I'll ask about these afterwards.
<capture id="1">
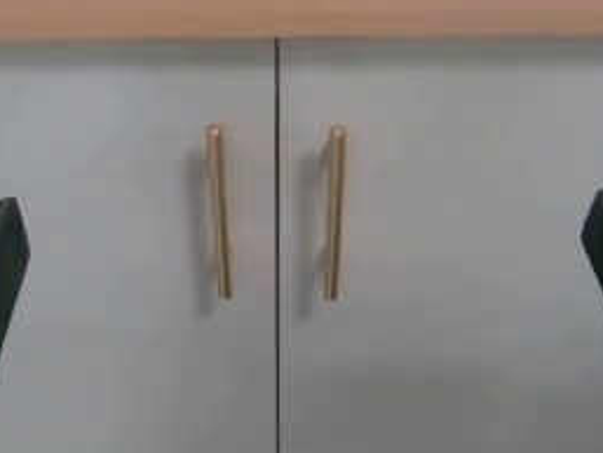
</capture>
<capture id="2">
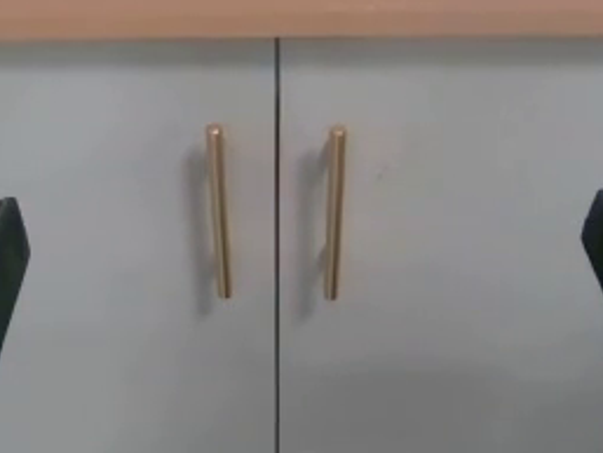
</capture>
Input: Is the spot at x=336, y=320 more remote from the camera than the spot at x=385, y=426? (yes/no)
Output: no
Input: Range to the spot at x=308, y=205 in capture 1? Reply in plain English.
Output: From where the picture was taken, the spot at x=308, y=205 in capture 1 is about 56.2 cm away.
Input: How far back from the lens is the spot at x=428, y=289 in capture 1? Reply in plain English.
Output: The z-distance from the camera to the spot at x=428, y=289 in capture 1 is 62.1 cm.
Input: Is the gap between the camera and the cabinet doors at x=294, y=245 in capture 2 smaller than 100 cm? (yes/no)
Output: yes
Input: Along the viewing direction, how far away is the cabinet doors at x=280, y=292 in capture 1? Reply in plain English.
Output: In camera coordinates, the cabinet doors at x=280, y=292 in capture 1 has a depth of 61.7 cm.
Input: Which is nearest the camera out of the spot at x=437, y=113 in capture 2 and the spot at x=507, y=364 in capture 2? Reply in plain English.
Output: Comparing how far the spot at x=437, y=113 in capture 2 and the spot at x=507, y=364 in capture 2 are from the camera, the nearer is the spot at x=437, y=113 in capture 2.
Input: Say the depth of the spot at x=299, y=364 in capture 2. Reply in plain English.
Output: The distance from the camera to the spot at x=299, y=364 in capture 2 is 67.6 cm.
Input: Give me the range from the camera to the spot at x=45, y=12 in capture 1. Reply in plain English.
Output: The estimated depth of the spot at x=45, y=12 in capture 1 from the camera is 45.5 cm.
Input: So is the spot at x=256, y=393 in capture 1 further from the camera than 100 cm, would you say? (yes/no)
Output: no
